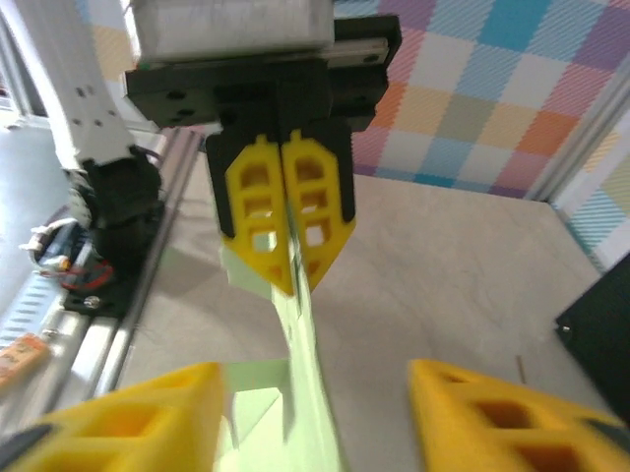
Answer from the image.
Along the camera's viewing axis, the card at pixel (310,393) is 13.5 cm out.
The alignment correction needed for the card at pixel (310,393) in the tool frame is 0.2 cm to the left and 3.7 cm down.
